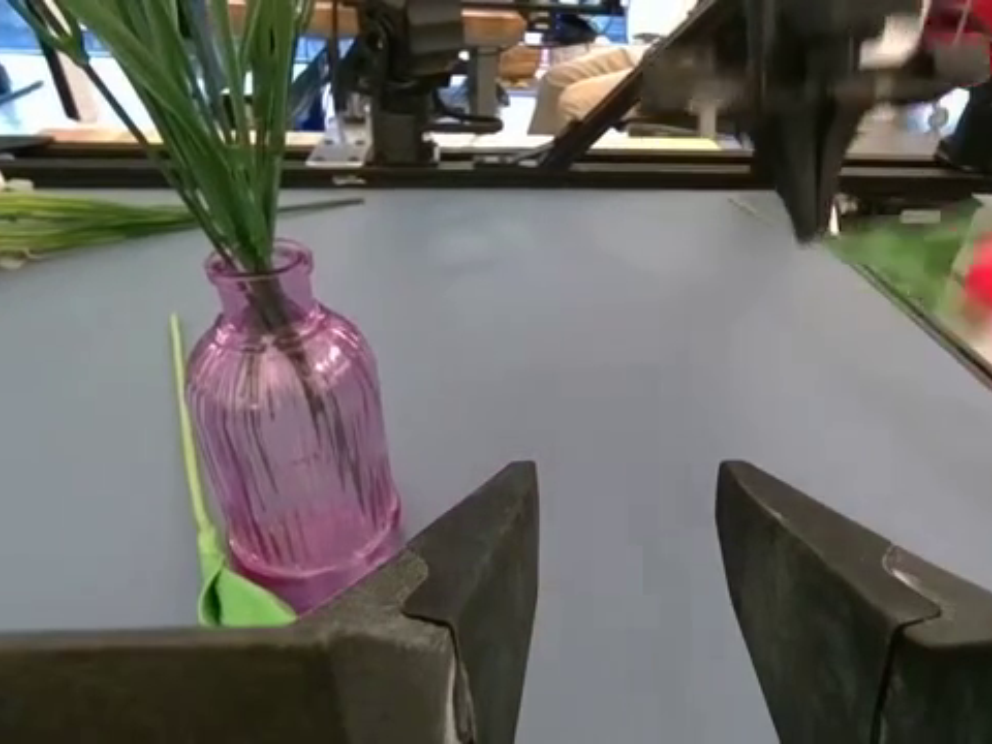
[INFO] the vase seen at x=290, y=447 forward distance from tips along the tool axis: 0.09 metres
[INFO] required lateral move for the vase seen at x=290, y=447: left
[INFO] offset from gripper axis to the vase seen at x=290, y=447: 0.10 metres to the left, then 0.04 metres down
